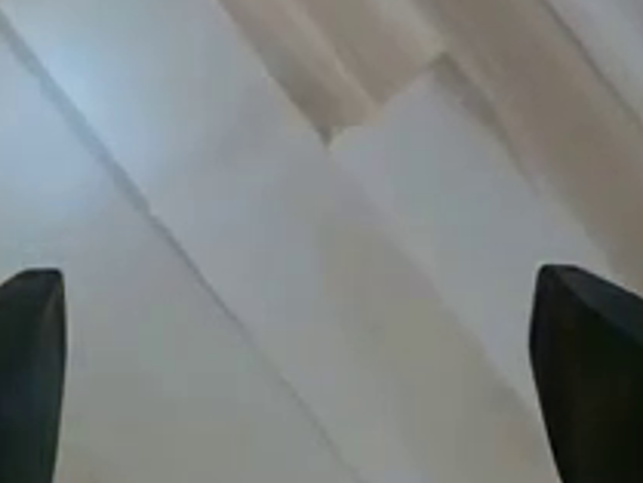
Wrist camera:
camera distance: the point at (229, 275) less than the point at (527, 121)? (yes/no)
Yes.
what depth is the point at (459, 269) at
Roughly 24.4 centimetres.
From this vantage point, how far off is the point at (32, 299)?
Roughly 9.3 centimetres.
